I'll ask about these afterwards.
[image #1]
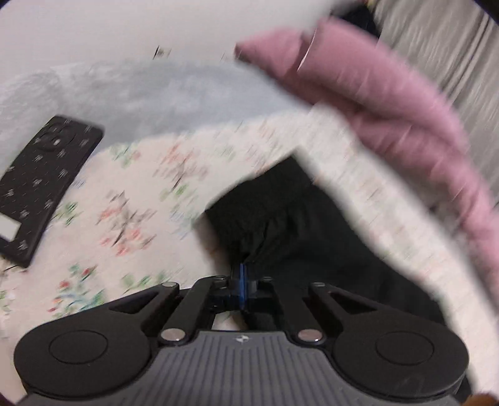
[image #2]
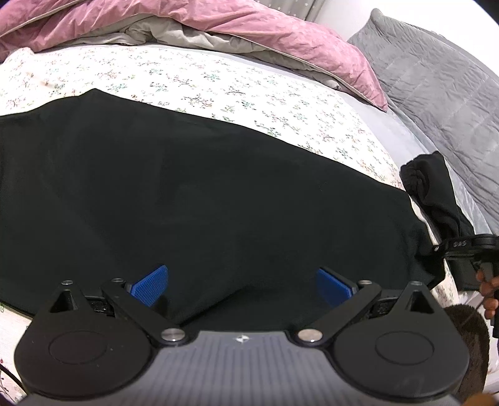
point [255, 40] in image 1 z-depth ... 60.3 cm.
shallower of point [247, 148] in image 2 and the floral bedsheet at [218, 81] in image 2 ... Point [247, 148] in image 2.
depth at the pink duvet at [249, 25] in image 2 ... 52.2 cm.
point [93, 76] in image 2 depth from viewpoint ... 31.1 cm.
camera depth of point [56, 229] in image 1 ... 14.5 cm.
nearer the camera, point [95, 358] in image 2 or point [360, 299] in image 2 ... Point [95, 358] in image 2.
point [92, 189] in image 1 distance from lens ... 17.6 cm.
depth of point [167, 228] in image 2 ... 19.4 cm.
